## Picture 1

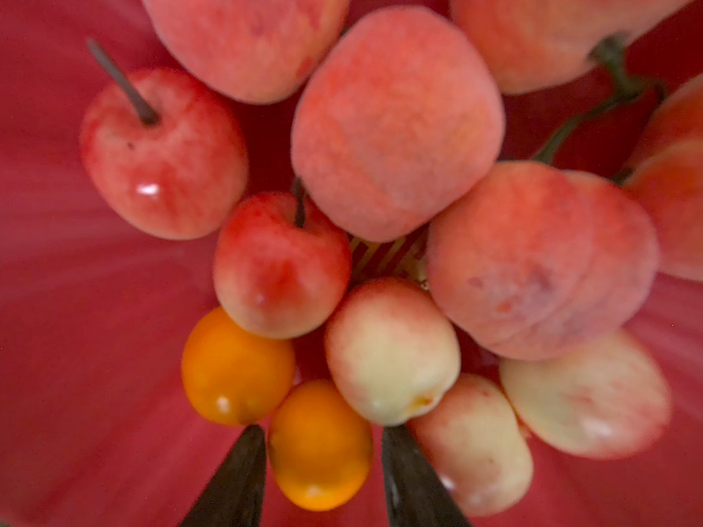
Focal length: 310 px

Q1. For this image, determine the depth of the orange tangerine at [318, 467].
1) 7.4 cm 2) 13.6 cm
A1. 1

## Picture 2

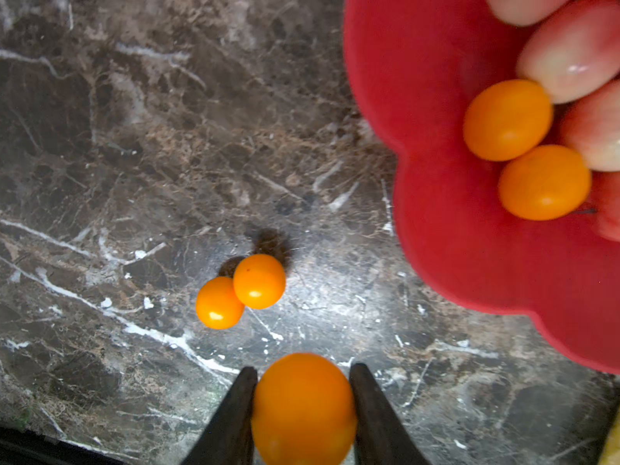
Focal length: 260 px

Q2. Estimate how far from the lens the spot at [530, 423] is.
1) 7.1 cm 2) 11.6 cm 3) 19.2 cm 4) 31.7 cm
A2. 3

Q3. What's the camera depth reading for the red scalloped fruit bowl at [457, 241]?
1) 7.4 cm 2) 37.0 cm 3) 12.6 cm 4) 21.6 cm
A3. 3

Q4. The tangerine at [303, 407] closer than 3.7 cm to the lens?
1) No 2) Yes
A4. 1

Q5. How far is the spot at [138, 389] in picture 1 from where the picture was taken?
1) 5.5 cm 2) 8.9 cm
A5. 2

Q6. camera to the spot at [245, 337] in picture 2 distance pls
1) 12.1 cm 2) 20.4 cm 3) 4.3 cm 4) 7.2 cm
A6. 2

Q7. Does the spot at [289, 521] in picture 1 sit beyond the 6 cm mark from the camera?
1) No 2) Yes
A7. 2

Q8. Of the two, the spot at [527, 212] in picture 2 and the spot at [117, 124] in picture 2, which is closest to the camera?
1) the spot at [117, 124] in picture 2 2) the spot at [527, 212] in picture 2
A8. 2

